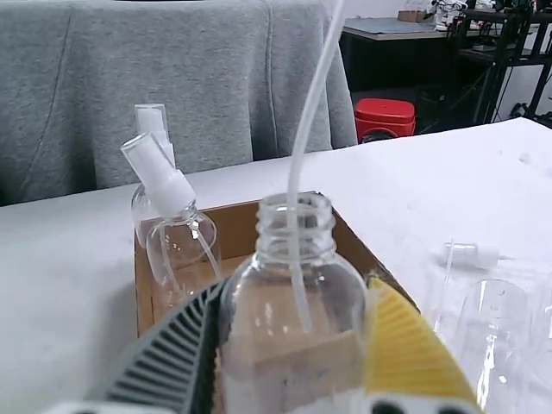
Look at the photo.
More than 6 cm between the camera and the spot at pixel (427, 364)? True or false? true
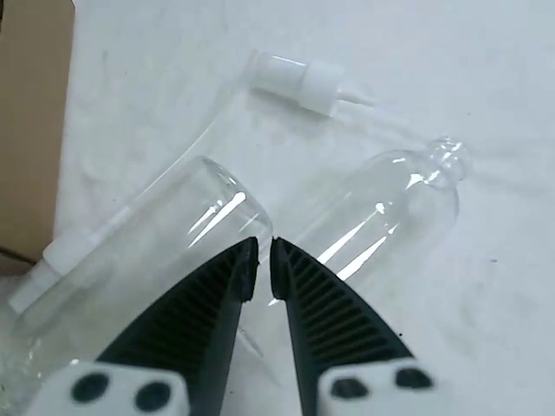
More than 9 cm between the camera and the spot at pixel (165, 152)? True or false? true
